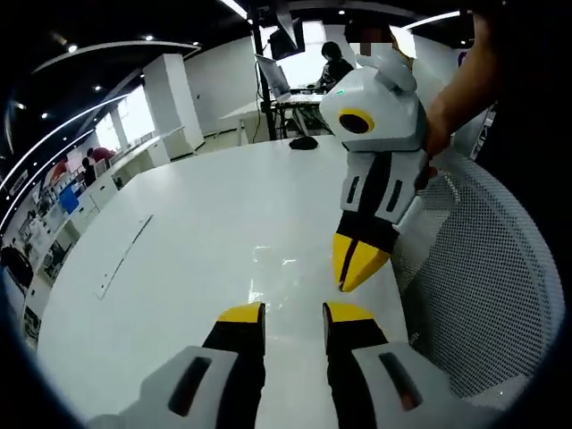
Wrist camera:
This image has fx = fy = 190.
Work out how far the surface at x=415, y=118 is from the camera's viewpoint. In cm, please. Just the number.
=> 10.1
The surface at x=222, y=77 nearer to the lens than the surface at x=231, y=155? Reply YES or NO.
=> NO
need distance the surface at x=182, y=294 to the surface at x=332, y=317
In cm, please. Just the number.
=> 26.5
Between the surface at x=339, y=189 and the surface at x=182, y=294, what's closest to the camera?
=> surface at x=182, y=294
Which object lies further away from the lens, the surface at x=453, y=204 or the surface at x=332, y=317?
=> surface at x=453, y=204
